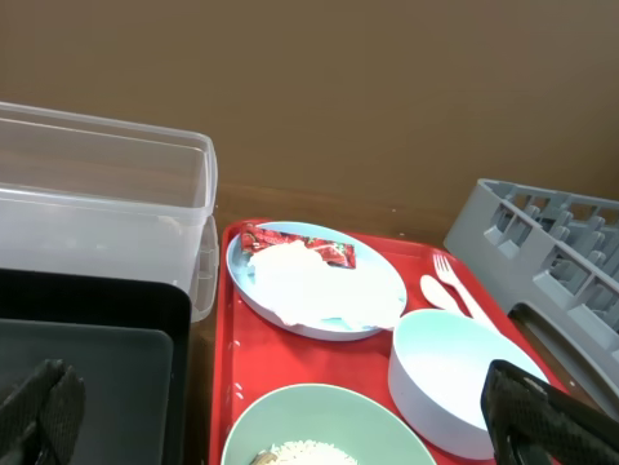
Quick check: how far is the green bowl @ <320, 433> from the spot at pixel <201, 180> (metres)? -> 0.277m
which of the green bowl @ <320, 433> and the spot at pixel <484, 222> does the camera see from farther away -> the spot at pixel <484, 222>
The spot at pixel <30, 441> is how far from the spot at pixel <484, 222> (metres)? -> 0.538m
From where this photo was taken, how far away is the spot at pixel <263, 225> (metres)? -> 0.474m
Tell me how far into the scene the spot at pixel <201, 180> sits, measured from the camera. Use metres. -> 0.433m
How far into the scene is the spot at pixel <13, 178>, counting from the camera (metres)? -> 0.429m
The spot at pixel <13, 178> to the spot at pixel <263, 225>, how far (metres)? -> 0.275m
